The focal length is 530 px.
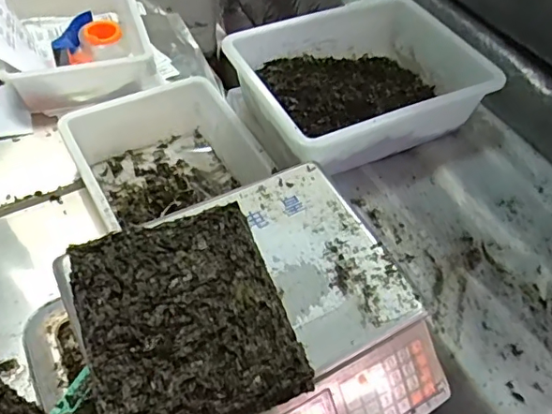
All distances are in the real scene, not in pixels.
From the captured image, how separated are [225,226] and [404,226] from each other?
12.60 inches

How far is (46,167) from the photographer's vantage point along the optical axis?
95.6 cm

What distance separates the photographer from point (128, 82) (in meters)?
1.07

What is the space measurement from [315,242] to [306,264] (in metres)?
0.03

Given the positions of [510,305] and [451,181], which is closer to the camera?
[510,305]

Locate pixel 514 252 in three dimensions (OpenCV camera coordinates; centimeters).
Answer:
(33.3, 6.3, 74.9)

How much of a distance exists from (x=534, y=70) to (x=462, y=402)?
54.2 cm

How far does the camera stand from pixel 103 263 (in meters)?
0.50

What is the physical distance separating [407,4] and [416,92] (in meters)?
0.16

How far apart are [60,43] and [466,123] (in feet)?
2.69

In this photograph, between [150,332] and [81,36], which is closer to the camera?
[150,332]

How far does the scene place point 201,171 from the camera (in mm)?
972

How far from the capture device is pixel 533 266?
0.74 meters

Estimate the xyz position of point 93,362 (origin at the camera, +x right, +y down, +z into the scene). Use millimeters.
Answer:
(-154, 131, 452)

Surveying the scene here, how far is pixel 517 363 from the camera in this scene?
0.65m

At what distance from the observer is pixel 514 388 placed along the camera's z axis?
2.079ft

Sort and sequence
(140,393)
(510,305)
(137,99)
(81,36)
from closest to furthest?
(140,393), (510,305), (137,99), (81,36)

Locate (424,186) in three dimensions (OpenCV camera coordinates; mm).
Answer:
(228, -31, 822)

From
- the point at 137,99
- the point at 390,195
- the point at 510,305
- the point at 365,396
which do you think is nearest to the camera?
the point at 365,396

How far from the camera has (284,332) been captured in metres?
0.47

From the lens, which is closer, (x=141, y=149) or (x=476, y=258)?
(x=476, y=258)

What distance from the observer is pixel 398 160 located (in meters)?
0.84

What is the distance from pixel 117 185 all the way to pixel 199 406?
58.8 centimetres
